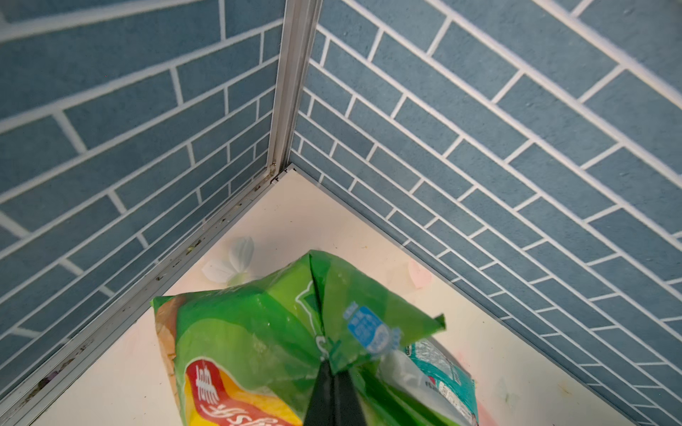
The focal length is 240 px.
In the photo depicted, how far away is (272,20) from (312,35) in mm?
56

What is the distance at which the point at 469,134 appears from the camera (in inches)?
12.00

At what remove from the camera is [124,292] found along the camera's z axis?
333mm

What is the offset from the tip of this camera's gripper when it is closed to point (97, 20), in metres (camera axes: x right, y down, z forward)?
(-0.148, -0.178, 0.058)

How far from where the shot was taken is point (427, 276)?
454 millimetres

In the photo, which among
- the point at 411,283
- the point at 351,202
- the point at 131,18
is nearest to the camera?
the point at 131,18

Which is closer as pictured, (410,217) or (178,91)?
(178,91)

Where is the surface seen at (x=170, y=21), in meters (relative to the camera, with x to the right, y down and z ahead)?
(-0.128, -0.157, 0.189)

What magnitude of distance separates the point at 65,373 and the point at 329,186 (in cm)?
43.3

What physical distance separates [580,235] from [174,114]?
1.659 feet

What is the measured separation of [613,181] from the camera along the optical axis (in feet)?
0.865

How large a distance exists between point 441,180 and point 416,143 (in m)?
0.067

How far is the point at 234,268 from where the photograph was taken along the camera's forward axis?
350mm

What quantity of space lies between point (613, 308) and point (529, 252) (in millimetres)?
136

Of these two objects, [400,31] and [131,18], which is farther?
[400,31]

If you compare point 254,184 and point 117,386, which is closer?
point 117,386

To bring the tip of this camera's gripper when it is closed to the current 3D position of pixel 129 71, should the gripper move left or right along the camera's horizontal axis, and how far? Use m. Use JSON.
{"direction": "left", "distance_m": 0.154}

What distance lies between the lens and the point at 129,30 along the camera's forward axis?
0.555 ft

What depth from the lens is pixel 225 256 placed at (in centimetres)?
35.4

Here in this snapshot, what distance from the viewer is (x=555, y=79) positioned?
23.7cm

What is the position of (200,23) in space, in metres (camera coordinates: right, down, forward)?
(-0.116, -0.174, 0.211)

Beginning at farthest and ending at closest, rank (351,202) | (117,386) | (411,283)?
(351,202) > (411,283) > (117,386)

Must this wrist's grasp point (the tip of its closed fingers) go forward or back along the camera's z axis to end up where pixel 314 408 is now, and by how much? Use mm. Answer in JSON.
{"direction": "back", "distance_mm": 31}

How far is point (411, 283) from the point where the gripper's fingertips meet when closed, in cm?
37.4

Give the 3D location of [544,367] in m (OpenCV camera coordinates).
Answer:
(0.403, 0.236, 0.450)

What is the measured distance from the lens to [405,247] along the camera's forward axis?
1.603 ft

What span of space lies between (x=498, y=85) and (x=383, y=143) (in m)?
0.153
